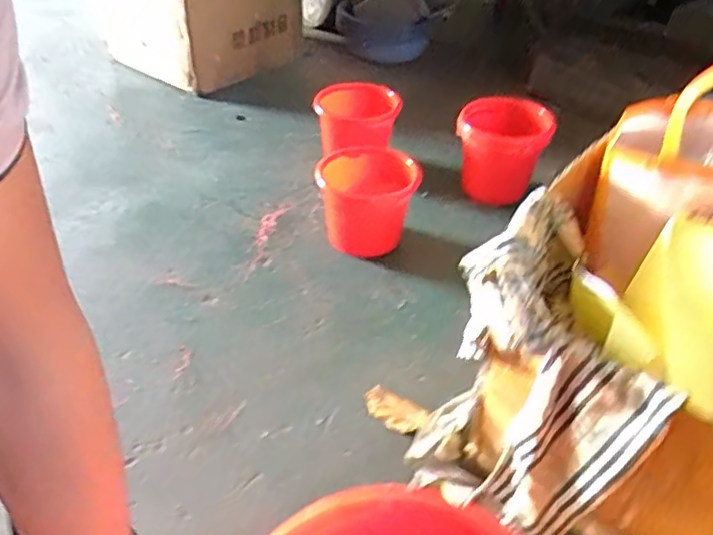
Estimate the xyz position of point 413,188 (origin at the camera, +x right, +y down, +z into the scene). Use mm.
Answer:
(121, -169, 1313)

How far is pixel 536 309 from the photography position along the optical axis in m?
0.71

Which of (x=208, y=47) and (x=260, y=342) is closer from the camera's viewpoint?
(x=260, y=342)

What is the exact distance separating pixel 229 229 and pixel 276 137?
45.1 cm

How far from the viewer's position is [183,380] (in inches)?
41.69

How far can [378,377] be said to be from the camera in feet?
3.60

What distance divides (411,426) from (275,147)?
3.258 feet

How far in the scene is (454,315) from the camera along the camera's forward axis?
1.20 metres

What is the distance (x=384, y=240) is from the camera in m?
1.27

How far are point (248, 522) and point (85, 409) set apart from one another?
2.060 ft

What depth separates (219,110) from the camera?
1.83m

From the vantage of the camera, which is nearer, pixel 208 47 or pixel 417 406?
pixel 417 406

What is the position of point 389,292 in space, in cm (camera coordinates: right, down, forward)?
(6.6, 5.0, 124.5)

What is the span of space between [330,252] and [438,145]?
0.86 metres

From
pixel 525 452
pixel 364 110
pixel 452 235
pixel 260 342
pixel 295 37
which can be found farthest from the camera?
pixel 295 37

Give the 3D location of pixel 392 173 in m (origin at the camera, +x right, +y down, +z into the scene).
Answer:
(0.075, -0.197, 1.290)

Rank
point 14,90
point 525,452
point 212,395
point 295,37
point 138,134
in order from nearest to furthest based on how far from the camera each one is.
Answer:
point 14,90 → point 525,452 → point 212,395 → point 138,134 → point 295,37

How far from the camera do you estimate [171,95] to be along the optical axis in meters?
1.87

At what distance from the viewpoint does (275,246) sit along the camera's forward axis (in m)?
1.38

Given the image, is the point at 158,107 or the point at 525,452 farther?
the point at 158,107

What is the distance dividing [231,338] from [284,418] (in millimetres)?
218

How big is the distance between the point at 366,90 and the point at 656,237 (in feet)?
2.77

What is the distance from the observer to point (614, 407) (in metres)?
0.66
